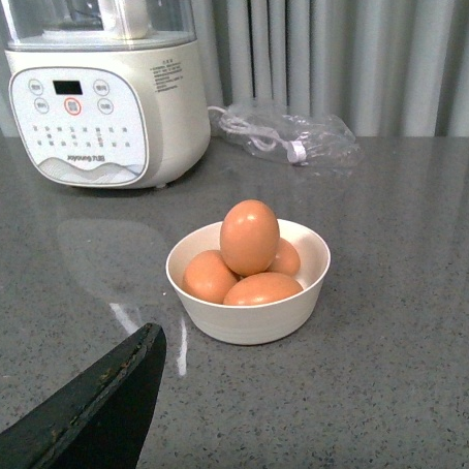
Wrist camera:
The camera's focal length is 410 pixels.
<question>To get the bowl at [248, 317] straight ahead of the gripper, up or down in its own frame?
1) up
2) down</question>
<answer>2</answer>
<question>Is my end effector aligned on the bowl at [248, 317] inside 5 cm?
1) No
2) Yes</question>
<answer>1</answer>
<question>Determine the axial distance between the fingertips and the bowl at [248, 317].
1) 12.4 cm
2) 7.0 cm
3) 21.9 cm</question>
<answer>1</answer>
